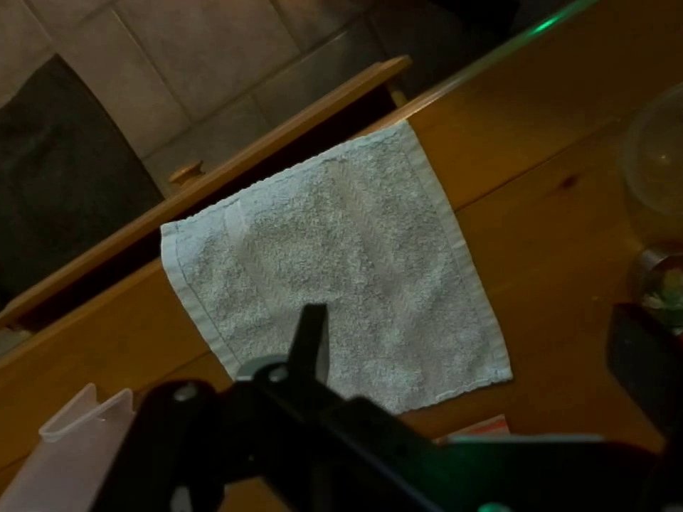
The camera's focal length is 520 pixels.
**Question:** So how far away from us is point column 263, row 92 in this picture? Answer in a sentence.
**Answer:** Point column 263, row 92 has a depth from the camera of 124.6 centimetres.

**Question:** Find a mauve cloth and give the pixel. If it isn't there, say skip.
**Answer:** skip

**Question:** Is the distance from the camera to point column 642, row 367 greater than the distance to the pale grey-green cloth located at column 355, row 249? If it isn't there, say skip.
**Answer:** no

